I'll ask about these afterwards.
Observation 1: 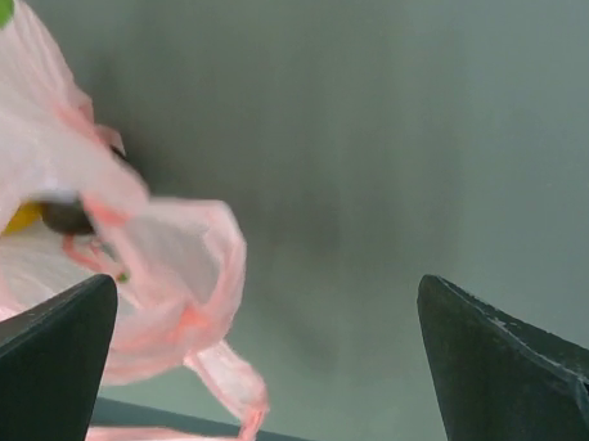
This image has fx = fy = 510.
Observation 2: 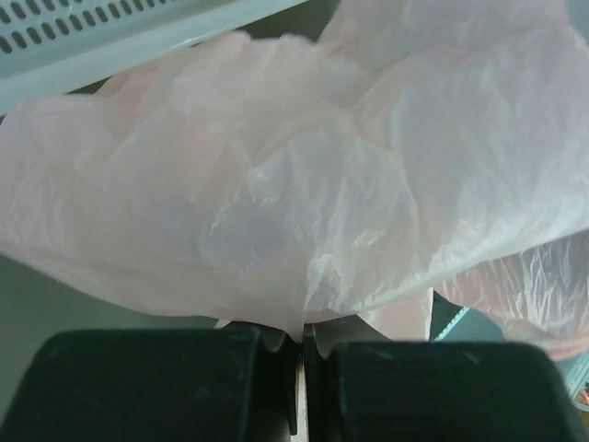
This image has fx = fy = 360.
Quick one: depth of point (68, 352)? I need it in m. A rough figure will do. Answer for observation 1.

0.11

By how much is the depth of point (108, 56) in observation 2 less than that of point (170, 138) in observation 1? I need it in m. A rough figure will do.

0.13

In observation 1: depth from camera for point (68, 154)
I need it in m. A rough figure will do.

0.21

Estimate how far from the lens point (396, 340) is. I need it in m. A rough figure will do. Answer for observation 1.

0.29

